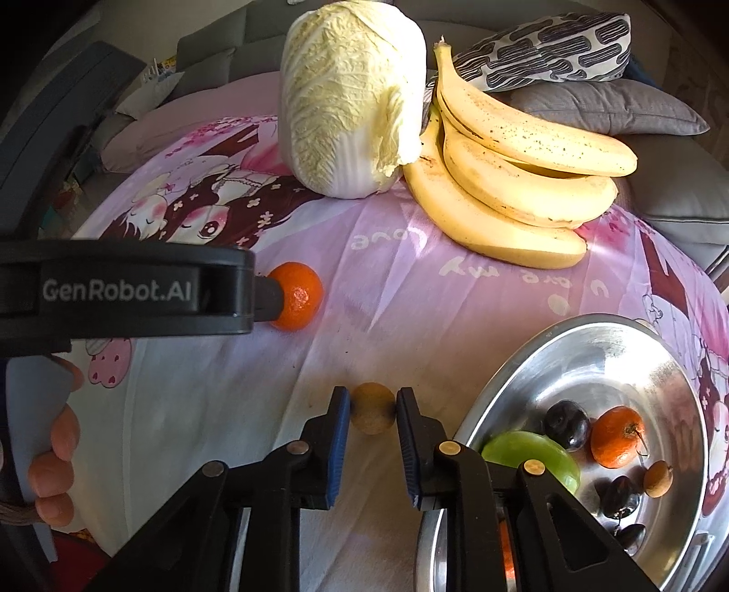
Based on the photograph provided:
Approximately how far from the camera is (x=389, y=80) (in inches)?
4.69

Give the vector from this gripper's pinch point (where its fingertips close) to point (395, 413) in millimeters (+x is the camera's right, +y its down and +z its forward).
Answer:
(11, 8, 1)

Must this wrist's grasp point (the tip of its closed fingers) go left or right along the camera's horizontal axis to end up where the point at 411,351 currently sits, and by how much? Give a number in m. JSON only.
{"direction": "right", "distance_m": 0.023}

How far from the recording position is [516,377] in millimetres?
117

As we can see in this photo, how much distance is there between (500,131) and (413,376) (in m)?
0.168

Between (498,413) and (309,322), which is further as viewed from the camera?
(309,322)

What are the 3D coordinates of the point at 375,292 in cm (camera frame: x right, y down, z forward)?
(0.4, -1.8, 17.8)

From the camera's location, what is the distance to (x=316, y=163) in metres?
0.184

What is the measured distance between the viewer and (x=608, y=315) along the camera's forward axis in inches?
4.94

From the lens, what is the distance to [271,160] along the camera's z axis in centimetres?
27.9

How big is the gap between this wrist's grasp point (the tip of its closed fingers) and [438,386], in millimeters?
41

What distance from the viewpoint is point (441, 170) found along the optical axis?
0.581 feet

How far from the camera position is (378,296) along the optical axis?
17.6 cm

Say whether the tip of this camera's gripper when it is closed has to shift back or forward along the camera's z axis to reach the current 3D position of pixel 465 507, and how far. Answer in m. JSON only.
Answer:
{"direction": "back", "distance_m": 0.074}

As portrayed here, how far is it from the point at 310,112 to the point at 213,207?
0.158m

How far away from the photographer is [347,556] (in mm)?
103

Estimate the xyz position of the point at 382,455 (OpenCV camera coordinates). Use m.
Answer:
(0.007, 0.069, 0.132)

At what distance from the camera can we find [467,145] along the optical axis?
0.515 feet

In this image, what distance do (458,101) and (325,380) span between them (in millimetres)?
198

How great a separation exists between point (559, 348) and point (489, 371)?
43 mm

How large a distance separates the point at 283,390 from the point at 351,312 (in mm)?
63

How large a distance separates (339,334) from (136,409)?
161mm

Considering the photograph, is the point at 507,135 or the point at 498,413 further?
the point at 507,135

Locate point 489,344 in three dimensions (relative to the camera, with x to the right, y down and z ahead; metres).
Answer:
(0.072, 0.014, 0.157)
